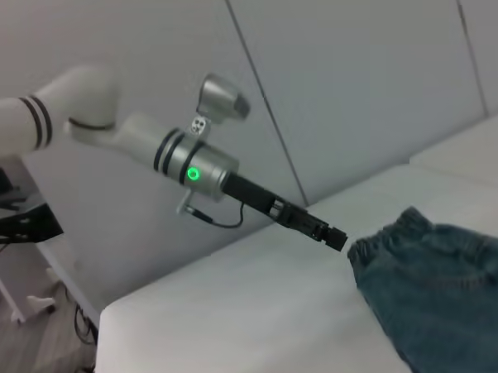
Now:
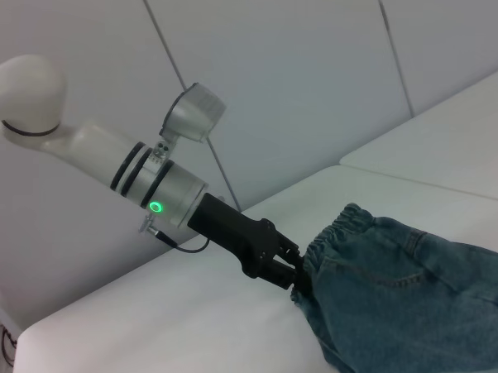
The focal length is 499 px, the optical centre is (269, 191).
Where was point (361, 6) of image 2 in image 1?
[438, 5]
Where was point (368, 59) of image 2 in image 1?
[443, 59]
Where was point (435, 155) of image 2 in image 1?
out of view
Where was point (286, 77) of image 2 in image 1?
[359, 75]
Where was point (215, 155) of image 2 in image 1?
[286, 149]
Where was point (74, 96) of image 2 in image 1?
[160, 90]
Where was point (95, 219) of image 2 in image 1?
[173, 206]
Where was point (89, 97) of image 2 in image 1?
[174, 91]
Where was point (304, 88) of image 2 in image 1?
[377, 86]
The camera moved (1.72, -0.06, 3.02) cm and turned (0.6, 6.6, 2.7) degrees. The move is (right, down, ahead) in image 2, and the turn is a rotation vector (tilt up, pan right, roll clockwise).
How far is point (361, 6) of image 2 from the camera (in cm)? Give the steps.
Match in image 1: (438, 5)
Lens distortion: small
Without the rotation = (438, 5) rotated by (-0.6, -6.6, -2.7) degrees = (367, 10)
Parallax in x = 367 − 361 = 6 px, too small to triangulate
Depth by eye ≈ 88.5 cm
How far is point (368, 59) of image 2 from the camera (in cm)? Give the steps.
Match in image 1: (443, 59)
Lens distortion: small
Without the rotation = (443, 59) rotated by (-0.6, -6.6, -2.7) degrees = (374, 62)
Parallax in x = 374 − 368 = 6 px, too small to triangulate
Depth by eye ≈ 92.2 cm
